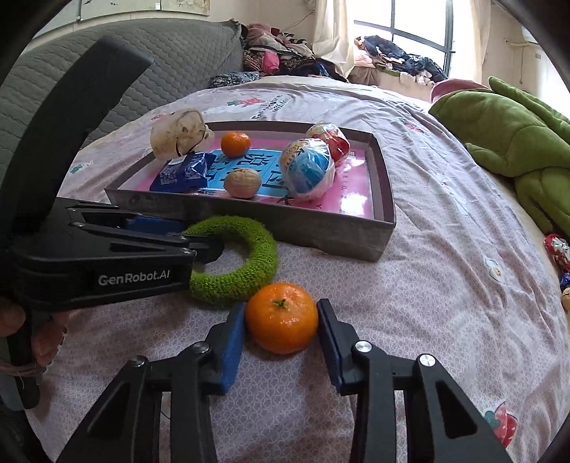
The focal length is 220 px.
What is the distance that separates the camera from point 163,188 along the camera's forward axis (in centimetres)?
20.9

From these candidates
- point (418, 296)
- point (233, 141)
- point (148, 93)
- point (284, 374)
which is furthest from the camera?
point (148, 93)

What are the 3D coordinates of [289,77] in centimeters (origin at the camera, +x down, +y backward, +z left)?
(-121.1, -119.2, -4.3)

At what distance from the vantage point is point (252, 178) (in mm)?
184

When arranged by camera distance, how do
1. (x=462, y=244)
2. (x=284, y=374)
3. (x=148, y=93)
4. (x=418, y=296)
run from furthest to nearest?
(x=148, y=93)
(x=462, y=244)
(x=418, y=296)
(x=284, y=374)

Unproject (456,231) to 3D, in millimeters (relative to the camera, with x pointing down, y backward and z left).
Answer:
(-18, -170, -176)

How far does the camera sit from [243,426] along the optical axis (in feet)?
0.269

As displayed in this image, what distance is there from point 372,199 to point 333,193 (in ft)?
0.128

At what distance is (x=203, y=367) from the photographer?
0.225ft

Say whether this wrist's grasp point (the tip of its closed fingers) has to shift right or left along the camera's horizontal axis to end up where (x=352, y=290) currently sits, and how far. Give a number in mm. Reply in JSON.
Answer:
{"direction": "right", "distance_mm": 45}

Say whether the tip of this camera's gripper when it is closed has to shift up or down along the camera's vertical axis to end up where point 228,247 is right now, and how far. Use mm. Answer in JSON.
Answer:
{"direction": "up", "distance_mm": 38}

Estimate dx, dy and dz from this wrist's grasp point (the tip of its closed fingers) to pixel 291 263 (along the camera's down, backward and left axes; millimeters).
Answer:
(-27, -23, -5)

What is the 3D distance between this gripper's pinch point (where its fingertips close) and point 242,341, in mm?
36

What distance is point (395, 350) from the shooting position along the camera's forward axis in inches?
4.16

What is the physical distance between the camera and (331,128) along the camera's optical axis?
21.5 centimetres

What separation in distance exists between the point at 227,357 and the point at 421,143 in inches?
18.87

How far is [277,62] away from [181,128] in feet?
5.785

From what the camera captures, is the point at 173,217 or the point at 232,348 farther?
the point at 173,217

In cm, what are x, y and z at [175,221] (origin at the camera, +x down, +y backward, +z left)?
(-2.4, -17.2, 9.3)

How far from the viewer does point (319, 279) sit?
14.4 centimetres

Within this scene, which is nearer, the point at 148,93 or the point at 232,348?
the point at 232,348

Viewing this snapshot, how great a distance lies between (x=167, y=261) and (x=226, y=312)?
2.22 inches

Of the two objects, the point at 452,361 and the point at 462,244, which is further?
the point at 462,244

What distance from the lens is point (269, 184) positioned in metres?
0.221

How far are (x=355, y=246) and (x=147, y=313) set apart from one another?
0.151 m

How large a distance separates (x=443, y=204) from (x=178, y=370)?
0.932ft

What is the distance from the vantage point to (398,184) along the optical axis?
233 mm
